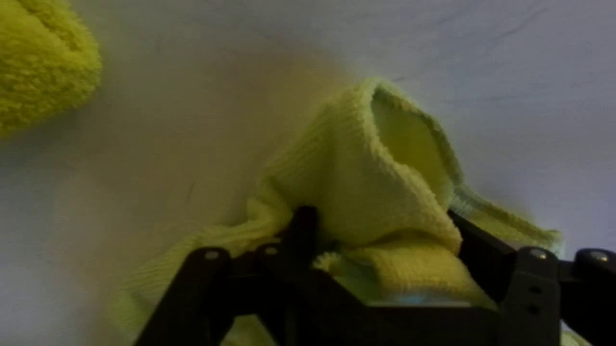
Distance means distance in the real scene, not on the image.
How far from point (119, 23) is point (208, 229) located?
91 millimetres

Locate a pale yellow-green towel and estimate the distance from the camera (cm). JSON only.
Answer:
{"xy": [352, 182], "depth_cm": 12.7}

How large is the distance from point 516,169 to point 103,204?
0.188 metres

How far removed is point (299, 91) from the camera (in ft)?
0.467

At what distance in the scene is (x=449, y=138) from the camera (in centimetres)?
14.8

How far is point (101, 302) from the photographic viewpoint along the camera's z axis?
191 millimetres

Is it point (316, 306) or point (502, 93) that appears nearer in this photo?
point (316, 306)

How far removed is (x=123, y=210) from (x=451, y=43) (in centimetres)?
16.0

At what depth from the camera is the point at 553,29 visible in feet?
0.426

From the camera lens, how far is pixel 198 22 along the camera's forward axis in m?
0.133

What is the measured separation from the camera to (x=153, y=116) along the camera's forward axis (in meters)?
0.149

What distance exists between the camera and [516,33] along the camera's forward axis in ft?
0.429

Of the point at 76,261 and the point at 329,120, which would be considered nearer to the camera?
the point at 329,120

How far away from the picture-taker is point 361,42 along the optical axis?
0.134 meters

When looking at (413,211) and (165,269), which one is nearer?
(413,211)

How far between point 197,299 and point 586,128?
160mm

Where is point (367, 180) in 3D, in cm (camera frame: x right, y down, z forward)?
(2.0, 0.2, 12.3)

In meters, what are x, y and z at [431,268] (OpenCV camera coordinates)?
(0.041, 0.032, 0.119)
